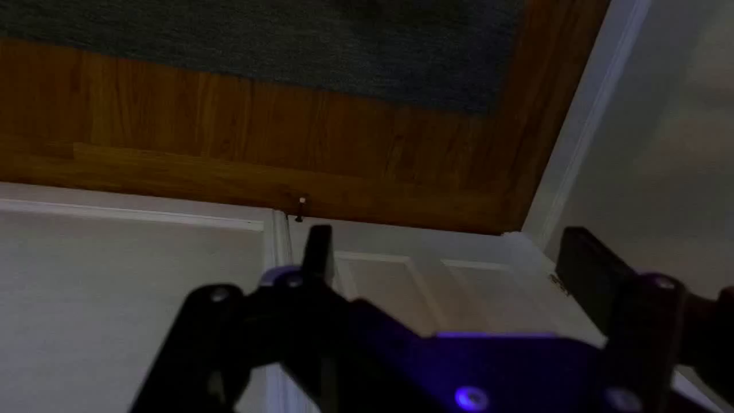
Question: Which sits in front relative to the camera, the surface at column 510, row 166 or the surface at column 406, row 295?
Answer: surface at column 406, row 295

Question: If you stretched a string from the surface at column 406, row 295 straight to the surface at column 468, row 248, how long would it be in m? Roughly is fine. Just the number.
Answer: 0.44

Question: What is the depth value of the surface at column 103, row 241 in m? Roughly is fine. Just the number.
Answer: 1.01

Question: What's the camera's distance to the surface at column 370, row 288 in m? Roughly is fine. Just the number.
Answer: 1.09

